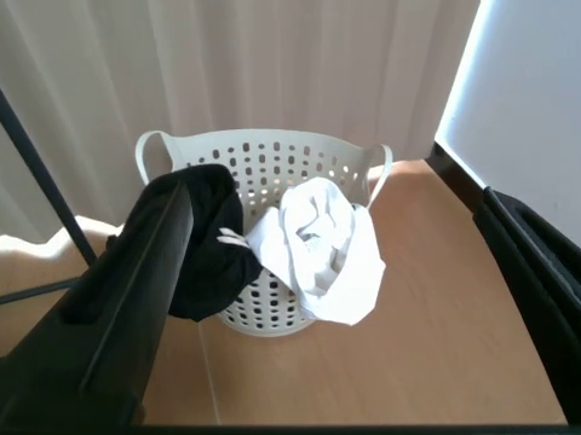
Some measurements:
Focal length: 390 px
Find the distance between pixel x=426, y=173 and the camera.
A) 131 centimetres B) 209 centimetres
A)
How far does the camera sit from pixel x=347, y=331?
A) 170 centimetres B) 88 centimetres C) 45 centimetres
B)
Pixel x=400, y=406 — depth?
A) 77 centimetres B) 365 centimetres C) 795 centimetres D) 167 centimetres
A)
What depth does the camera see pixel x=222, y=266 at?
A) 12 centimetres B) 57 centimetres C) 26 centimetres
B)
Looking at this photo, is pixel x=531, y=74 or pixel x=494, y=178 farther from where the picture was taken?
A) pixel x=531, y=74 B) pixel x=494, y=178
B)
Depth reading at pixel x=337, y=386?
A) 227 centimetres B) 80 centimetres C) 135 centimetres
B)
